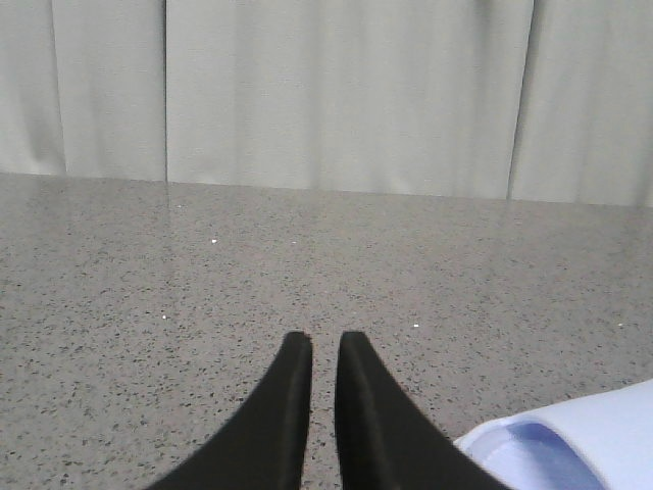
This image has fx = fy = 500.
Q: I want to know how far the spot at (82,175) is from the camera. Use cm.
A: roughly 58.9 cm
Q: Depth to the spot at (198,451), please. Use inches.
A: roughly 2.7 in
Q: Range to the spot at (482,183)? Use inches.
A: roughly 25.0 in
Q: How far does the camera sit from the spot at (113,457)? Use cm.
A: roughly 21.4 cm
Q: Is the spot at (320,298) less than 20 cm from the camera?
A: no
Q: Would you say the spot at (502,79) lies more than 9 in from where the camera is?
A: yes
